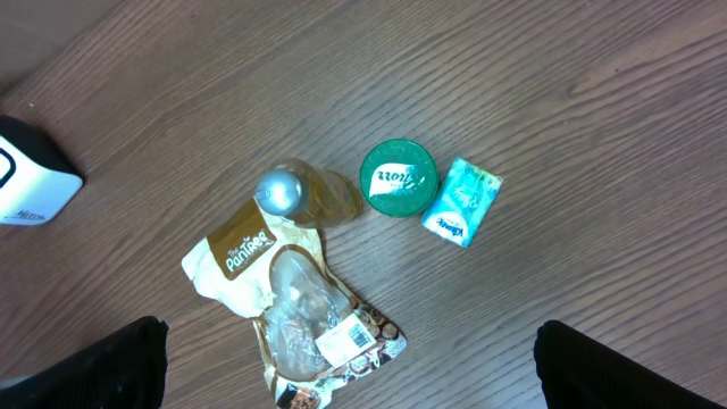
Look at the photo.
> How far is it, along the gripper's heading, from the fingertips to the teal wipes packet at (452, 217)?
roughly 24.3 cm
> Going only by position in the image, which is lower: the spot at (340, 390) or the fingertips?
the spot at (340, 390)
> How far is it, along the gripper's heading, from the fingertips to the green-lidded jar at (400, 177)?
roughly 20.9 cm
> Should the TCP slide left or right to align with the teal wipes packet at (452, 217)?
right
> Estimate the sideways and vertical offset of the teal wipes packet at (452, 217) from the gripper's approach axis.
8.6 cm right, 8.7 cm down
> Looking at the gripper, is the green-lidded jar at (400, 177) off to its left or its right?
right
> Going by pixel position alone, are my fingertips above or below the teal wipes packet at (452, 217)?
below
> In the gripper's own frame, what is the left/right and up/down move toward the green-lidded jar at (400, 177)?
3.1 cm right, 3.4 cm down
